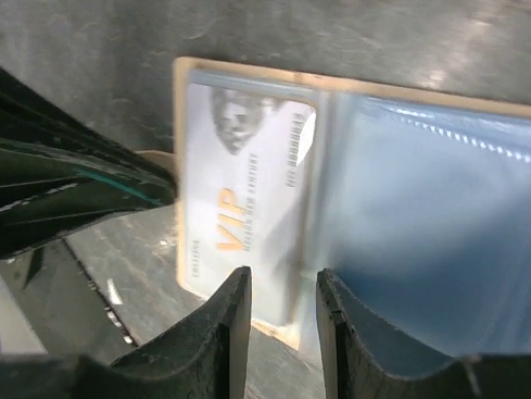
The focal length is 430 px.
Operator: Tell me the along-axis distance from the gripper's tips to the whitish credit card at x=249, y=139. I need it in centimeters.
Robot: The whitish credit card at x=249, y=139: 4.4 cm.
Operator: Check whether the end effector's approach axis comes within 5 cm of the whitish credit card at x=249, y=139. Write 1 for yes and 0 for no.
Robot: 1
